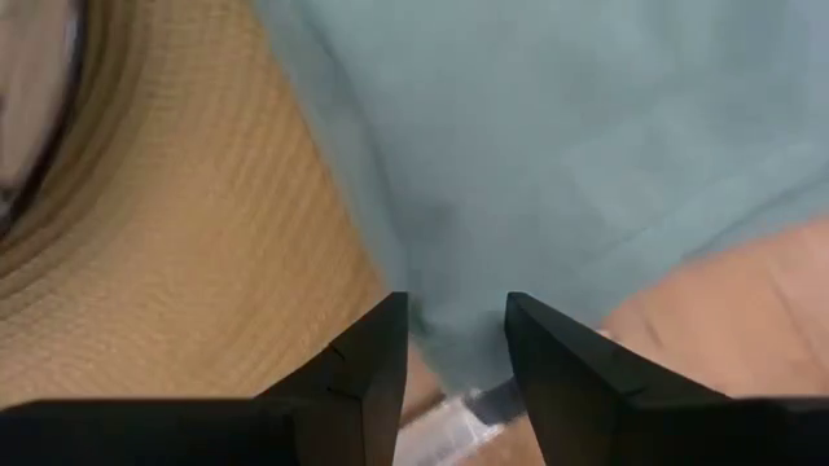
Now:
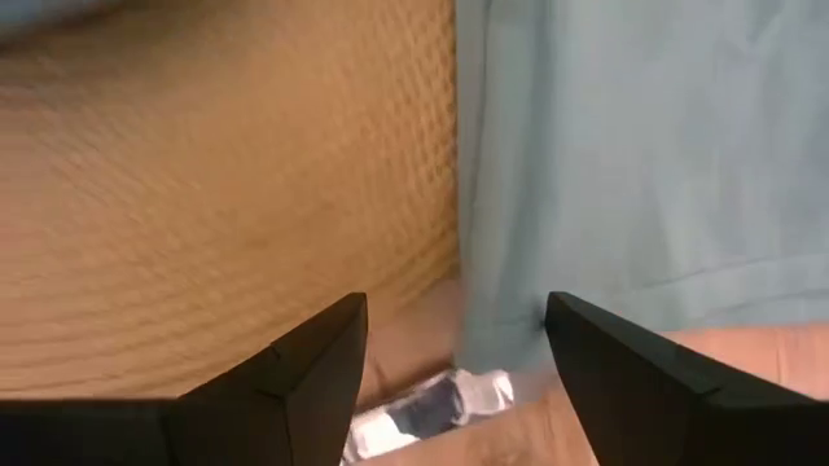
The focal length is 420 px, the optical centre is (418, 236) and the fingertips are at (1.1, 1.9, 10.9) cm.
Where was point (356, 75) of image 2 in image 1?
[230, 193]
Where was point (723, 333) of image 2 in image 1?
[690, 271]
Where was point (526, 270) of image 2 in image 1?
[459, 286]
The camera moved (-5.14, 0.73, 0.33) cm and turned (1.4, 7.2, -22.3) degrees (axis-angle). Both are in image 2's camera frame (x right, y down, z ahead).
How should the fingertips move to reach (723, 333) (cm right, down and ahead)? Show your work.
In image 1: (690, 271)
Lens distortion: small
Corrected for the turn = (690, 271) rotated by (-1.4, -7.2, 22.3) degrees = (590, 363)
Parallax in x = 590 - 723 = -133 px
Pixels from centre = 590 - 418 = 172 px
Depth = (focal length * move right - pixels from centre * move ahead) / parallax = (420 * (-5.14) - 172 * 0.33) / (-133) = (-2158.8 - 56.76) / (-133) = -2215.56 / (-133) = 16.7 cm
Right of the camera ~ 12.3 cm
Down from the camera ~ 3.9 cm
From the fingertips = (right, down, depth) - fingertips = (12.3, 3.9, 16.7) - (1.1, 1.9, 10.9) = (11.2, 2.0, 5.8) cm
Would closing now pinch that exact spot? no
